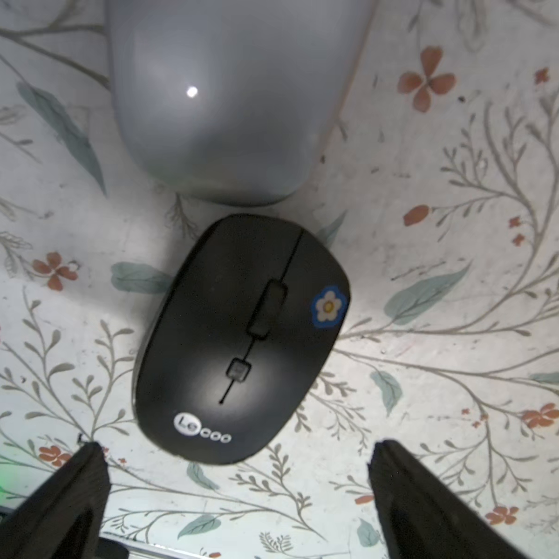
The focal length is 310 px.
What would a ruler say the black mouse at (x=244, y=330) is, lengthwise, in mm?
=> 84 mm.
Check whether the width of the black mouse at (x=244, y=330) is under 30 mm.
=> No.
Can you measure the flower sticker at (x=328, y=305) to the grey mouse at (x=248, y=152), in mm?
=> 48 mm.
Depth reading at the grey mouse at (x=248, y=152), in mm?
=> 80 mm.
